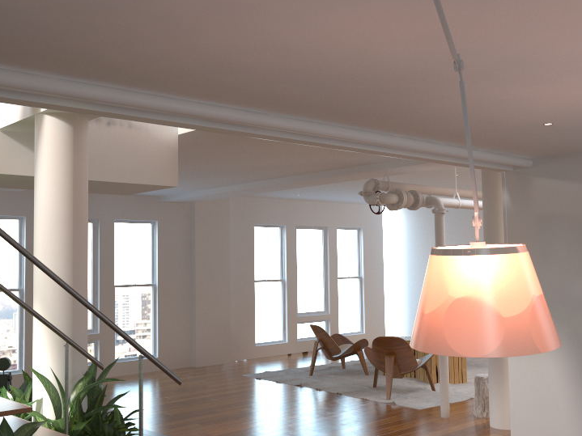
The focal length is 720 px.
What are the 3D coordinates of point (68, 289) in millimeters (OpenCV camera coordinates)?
(-966, 309, 3159)

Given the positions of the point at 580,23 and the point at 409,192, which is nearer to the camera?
the point at 580,23

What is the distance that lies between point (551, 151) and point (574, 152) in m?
0.19

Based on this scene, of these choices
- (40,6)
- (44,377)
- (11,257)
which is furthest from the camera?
(11,257)

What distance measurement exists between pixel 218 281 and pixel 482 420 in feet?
18.9

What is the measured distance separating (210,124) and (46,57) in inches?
41.3

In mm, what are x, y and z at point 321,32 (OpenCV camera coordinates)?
(101, -605, 2339)

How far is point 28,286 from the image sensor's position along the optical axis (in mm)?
9960

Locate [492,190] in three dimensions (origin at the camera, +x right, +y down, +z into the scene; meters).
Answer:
(1.96, -0.27, 6.91)

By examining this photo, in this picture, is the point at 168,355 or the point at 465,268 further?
the point at 168,355

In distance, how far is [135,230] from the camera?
11221 millimetres

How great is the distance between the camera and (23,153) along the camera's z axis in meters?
5.20

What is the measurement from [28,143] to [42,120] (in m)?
0.75

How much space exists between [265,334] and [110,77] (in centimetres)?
1022

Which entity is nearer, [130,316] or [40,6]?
[40,6]

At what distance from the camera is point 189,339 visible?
1160 centimetres

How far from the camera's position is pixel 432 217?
47.5 ft

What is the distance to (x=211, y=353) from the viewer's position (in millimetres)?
11725

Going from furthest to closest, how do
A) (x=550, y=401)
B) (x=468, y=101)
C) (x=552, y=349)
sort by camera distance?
(x=550, y=401) → (x=468, y=101) → (x=552, y=349)

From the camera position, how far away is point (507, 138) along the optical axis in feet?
14.3

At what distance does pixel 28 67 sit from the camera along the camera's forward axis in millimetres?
2720

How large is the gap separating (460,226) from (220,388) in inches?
257

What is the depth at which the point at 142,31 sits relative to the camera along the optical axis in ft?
7.59
